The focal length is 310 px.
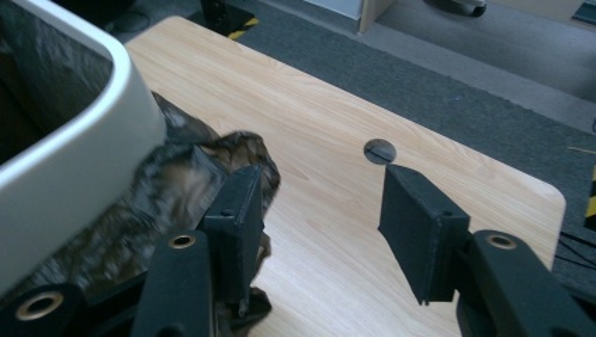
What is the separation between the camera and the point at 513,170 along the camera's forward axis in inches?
17.42

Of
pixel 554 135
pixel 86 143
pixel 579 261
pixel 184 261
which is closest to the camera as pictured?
pixel 184 261

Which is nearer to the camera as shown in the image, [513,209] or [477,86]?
[513,209]

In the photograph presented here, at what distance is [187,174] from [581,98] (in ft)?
5.94

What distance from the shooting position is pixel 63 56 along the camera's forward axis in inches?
5.62

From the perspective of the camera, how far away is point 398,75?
144.3 centimetres

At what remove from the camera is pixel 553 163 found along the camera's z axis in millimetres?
1165

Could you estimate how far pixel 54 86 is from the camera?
15.3 cm

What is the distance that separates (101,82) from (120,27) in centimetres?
197.2

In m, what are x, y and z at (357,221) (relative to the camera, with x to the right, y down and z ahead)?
(0.080, 0.070, 0.403)

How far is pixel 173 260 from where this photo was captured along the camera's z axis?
6.1 cm

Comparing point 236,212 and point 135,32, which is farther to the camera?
point 135,32

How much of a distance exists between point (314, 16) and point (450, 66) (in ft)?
2.57

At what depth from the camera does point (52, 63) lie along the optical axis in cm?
14.8

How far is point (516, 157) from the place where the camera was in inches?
46.46

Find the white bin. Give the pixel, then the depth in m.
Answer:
[63,132], 0.094 m

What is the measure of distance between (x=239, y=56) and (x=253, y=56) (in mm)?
27

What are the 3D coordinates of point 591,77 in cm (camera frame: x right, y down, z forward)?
(137.0, -42.2, 141.7)
